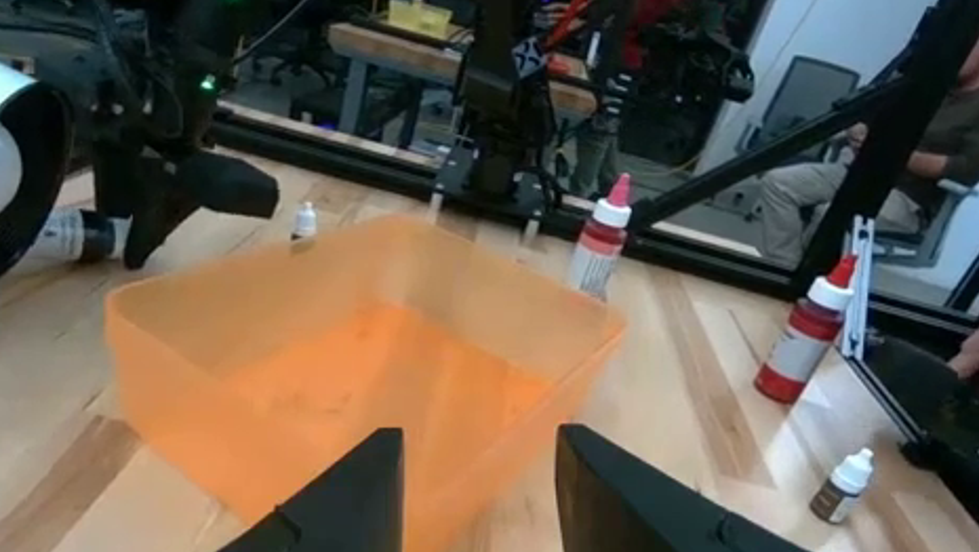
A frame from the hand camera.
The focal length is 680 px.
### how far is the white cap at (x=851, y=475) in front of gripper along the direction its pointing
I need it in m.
0.254

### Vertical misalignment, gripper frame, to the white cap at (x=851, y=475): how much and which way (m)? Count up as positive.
-0.155

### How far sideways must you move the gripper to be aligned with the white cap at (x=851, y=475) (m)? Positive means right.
0.242

